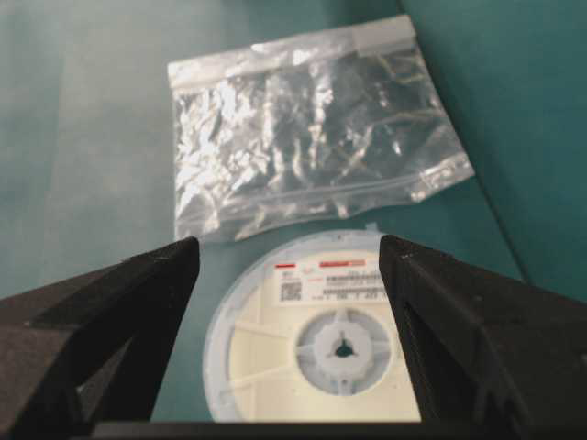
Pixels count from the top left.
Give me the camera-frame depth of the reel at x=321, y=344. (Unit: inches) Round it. About 15 inches.
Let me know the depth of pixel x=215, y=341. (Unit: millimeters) About 385 millimeters.
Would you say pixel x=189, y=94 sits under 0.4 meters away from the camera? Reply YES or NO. NO.
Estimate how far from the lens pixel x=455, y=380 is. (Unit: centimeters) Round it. About 12 centimeters.
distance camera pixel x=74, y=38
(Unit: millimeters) About 593 millimeters.
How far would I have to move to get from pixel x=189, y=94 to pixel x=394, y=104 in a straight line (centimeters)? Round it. About 18 centimeters.
